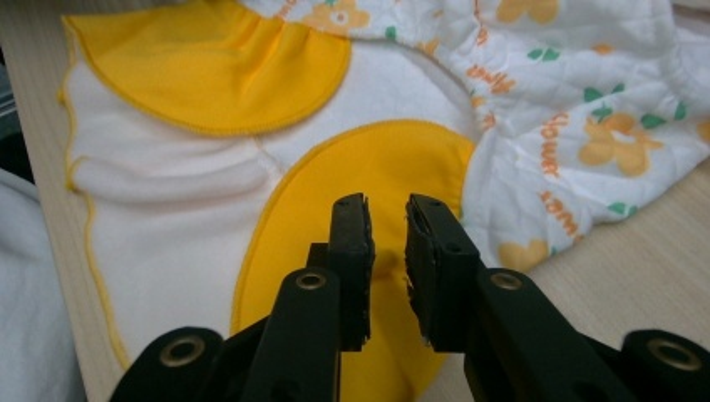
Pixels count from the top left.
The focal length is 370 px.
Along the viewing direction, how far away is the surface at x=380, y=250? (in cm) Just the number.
12.7
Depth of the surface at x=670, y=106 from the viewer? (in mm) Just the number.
132
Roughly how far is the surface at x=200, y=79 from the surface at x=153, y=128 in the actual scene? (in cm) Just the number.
3.2
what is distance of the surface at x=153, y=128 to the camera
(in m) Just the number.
0.169
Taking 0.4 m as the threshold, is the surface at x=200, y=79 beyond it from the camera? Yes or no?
no
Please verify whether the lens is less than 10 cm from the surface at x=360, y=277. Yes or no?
yes
